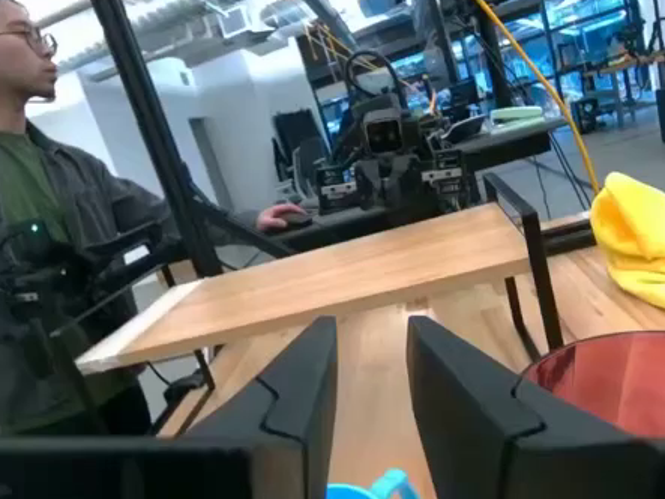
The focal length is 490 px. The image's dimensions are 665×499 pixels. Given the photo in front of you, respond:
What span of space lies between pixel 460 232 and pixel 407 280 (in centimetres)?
9.6

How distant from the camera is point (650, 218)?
1.782ft

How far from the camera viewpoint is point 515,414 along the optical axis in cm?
6.4

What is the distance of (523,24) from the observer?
11.428 ft

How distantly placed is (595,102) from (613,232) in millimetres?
3554

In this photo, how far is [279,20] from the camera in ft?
12.115

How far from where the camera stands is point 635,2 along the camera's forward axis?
3.373 meters

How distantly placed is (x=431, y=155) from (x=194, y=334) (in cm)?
35.1

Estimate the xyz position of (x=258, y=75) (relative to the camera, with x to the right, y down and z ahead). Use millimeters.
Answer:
(-566, -1337, 3764)

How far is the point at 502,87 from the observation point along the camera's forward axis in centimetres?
152.9

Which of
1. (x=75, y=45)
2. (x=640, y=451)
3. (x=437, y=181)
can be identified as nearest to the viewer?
(x=640, y=451)

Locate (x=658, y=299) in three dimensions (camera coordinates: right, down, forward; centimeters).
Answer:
(33.7, 5.2, 49.8)

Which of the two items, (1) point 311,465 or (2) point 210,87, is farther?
(2) point 210,87

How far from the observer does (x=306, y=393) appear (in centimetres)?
7.0

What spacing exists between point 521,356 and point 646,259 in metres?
0.204

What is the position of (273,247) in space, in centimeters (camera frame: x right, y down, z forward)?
(-9.0, -0.3, 75.1)

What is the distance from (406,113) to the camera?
1.945 feet

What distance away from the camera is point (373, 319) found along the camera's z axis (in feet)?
2.258

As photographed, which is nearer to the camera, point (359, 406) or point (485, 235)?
point (485, 235)

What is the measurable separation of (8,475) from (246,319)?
362 millimetres

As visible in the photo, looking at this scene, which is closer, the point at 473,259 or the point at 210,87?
the point at 473,259

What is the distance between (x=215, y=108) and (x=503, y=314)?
11.797 feet

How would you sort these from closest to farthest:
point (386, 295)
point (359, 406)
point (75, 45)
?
point (386, 295) → point (359, 406) → point (75, 45)
